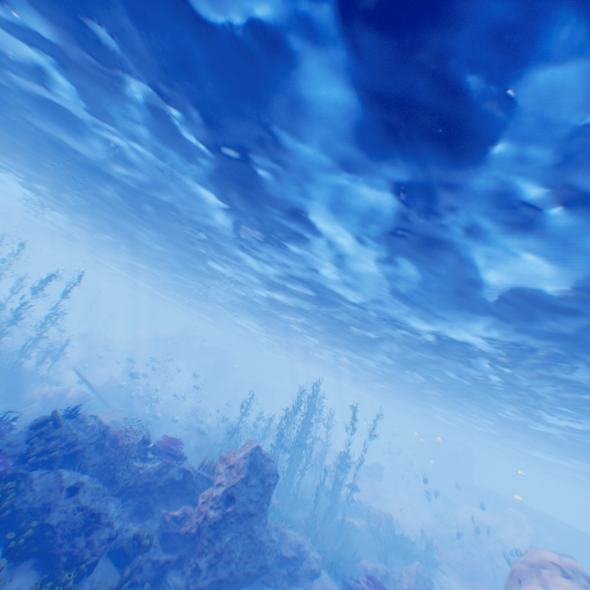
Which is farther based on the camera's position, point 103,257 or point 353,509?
point 103,257

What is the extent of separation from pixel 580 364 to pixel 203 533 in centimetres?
1598

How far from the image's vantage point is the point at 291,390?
62156 mm

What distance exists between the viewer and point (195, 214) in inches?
584

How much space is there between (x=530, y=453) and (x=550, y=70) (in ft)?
160

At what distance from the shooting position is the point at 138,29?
23.0ft

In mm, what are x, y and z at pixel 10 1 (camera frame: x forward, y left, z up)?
(7785, 7505, 7749)

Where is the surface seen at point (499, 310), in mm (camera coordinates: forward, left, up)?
(11461, -7933, -591)

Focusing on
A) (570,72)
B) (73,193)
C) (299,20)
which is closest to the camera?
(570,72)

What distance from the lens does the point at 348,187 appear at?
886 centimetres

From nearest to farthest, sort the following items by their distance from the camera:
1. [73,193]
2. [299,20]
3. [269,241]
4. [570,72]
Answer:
[570,72], [299,20], [269,241], [73,193]

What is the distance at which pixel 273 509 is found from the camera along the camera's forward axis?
17.2 m

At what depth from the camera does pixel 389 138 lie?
690 centimetres

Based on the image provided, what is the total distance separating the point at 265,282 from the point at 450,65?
623 inches

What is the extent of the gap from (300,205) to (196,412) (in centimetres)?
3020

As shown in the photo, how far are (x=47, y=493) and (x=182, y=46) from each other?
11.7m

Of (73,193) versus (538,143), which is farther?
(73,193)

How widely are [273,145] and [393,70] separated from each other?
3.86 meters

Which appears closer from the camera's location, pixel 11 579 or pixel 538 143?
pixel 538 143

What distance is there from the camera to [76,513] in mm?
7445

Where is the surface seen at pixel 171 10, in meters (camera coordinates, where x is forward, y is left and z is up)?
(6.30, 2.63, 6.07)

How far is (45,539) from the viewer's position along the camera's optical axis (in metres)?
7.11

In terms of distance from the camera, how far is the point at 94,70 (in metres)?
8.79
